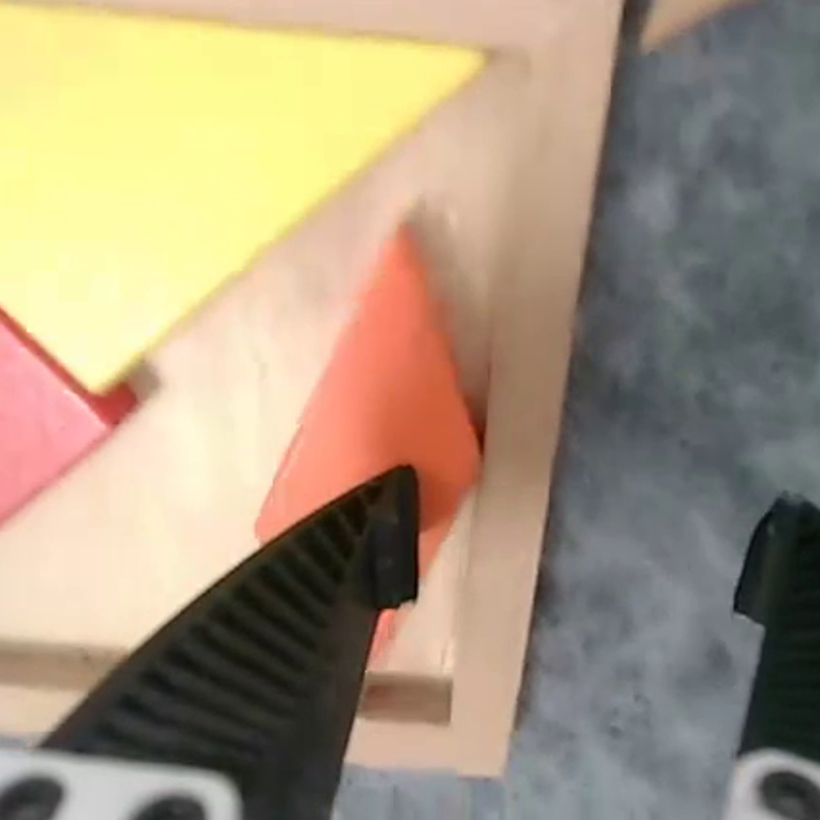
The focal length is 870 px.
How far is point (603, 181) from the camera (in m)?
0.110
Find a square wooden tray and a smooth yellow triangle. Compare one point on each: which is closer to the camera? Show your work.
Square wooden tray: pixel (31, 617), depth ≈ 13.7 cm
Smooth yellow triangle: pixel (104, 162), depth ≈ 10.5 cm
Compare the depths: 10.5 < 13.7
Closer to the camera: smooth yellow triangle
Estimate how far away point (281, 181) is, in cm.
10.5
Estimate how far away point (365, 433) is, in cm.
12.0
